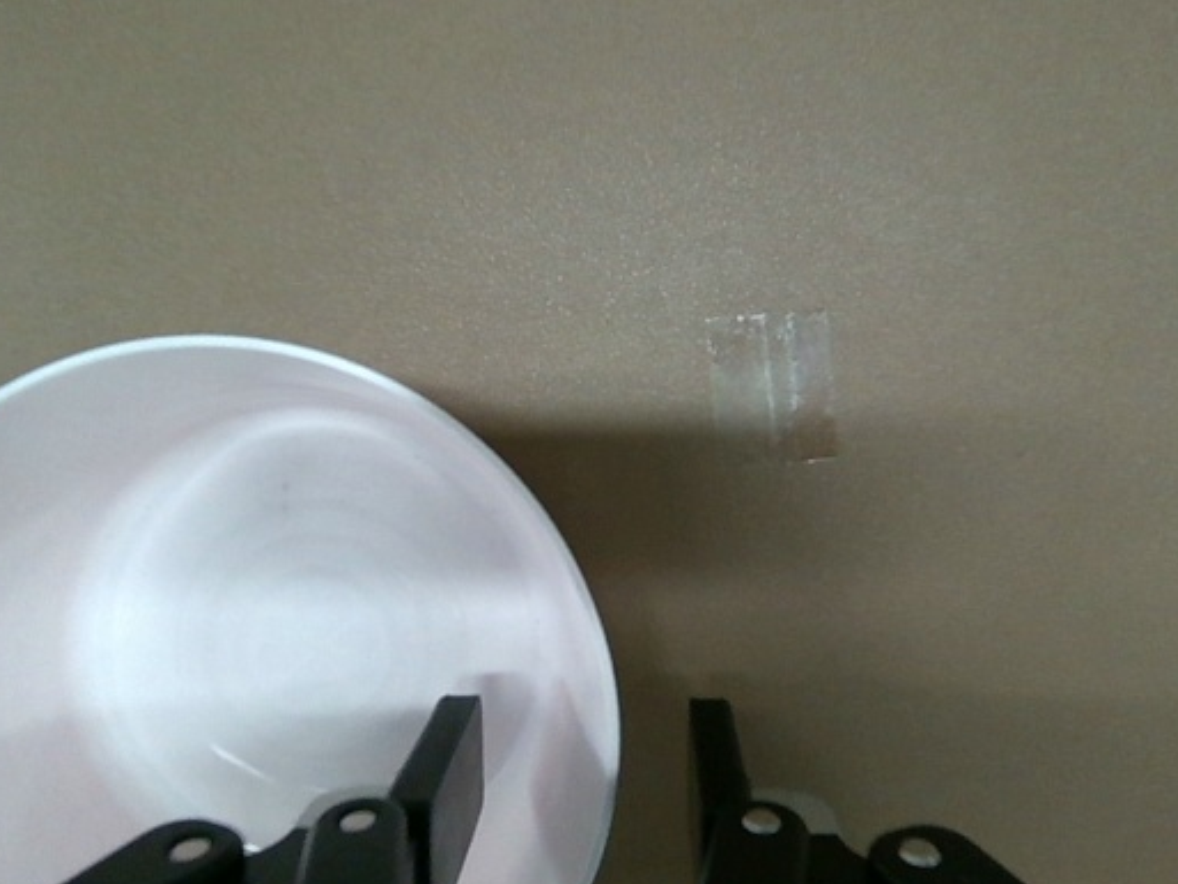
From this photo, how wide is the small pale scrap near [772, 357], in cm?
2.3 centimeters
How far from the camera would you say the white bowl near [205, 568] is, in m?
0.169 meters
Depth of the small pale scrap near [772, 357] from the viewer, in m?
0.171 meters
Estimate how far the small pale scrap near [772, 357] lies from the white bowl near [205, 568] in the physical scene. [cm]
11.6 centimeters
